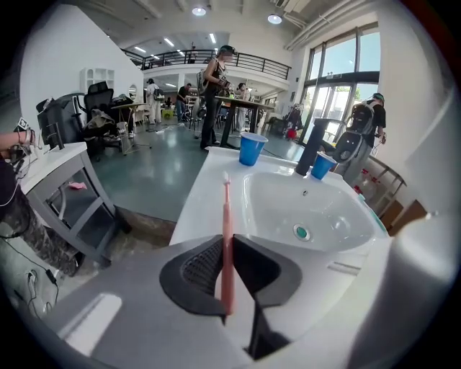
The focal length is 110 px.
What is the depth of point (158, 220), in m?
0.610
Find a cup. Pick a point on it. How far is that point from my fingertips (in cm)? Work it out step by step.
Where the fingertips would meet: at (235, 232), depth ≈ 11.0 cm
Cup: at (252, 143), depth ≈ 24.9 cm
Forward = object depth − fingertip depth = 24.9 − 11.0 = 13.9 cm
Right of the fingertips ≈ 5.0 cm
Down from the fingertips ≈ -14.9 cm
Total distance = √(forward² + right² + down²) = √(13.9² + 5.0² + (-14.9)²) = 21.0 cm
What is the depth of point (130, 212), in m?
0.613
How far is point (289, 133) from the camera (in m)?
3.747
